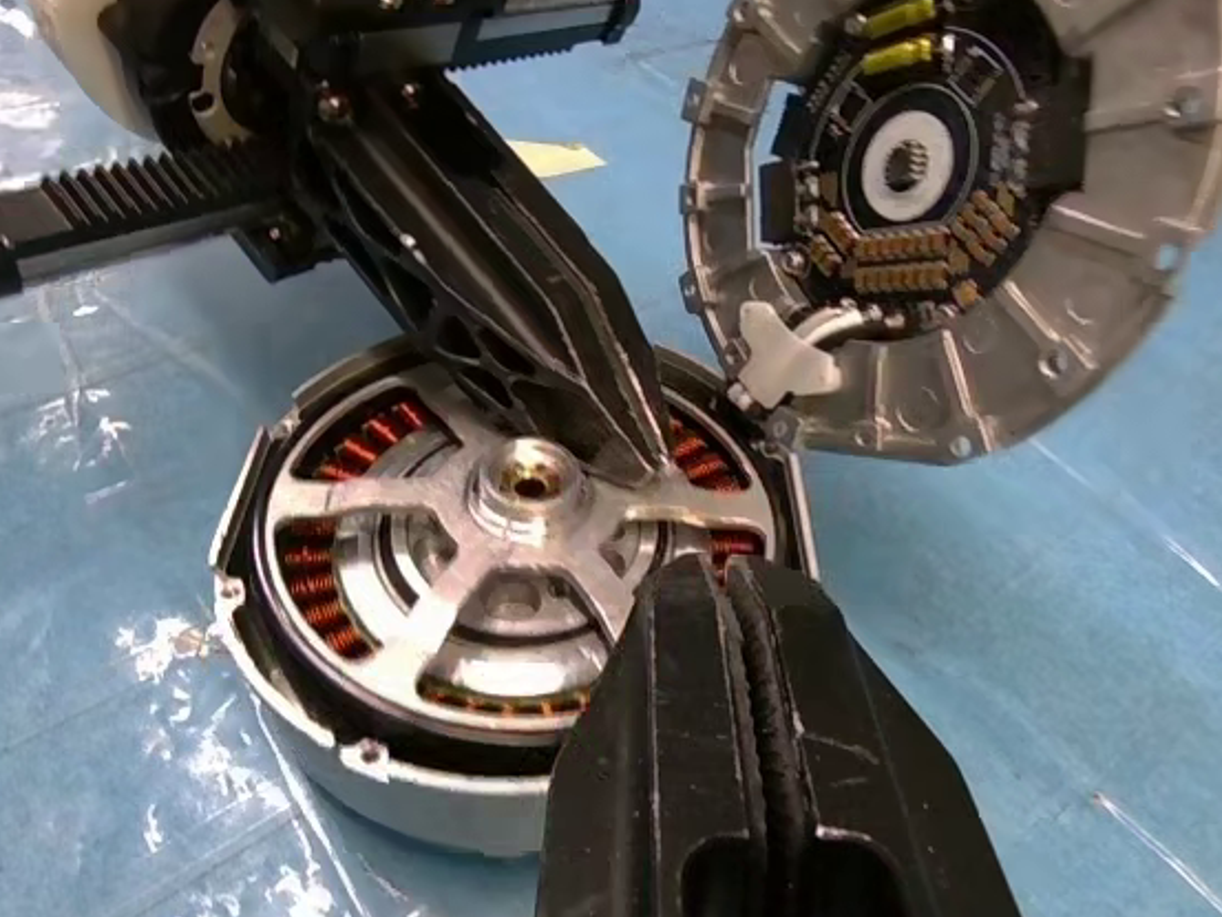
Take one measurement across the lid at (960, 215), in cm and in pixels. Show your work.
Actual size ~ 8.0 cm
Endpoints: (686, 215), (1216, 215)
Size in the image = 1216 - 686 = 530 px
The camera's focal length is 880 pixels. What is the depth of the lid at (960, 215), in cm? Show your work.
Distance = focal length * actual size / size in the image = 880 * 8.0 / 530 = 13.3 cm
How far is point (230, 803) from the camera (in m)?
0.144
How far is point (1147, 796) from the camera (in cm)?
16.2
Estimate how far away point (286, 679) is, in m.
0.123
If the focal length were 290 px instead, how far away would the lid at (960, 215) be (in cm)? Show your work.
Distance = focal length * actual size / size in the image = 290 * 8.0 / 530 = 4.4 cm
